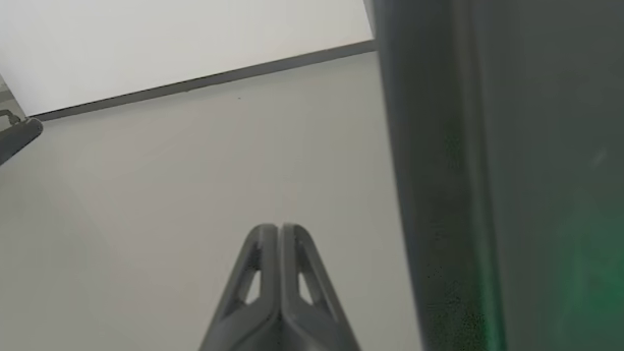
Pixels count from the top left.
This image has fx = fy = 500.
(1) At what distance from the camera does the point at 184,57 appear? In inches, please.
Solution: 78.9
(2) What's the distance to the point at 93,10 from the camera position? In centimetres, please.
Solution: 200.0
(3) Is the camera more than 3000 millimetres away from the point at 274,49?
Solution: No.
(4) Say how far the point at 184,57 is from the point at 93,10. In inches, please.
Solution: 17.0
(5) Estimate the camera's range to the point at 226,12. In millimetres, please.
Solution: 1881
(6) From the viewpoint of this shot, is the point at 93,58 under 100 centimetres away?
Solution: No.
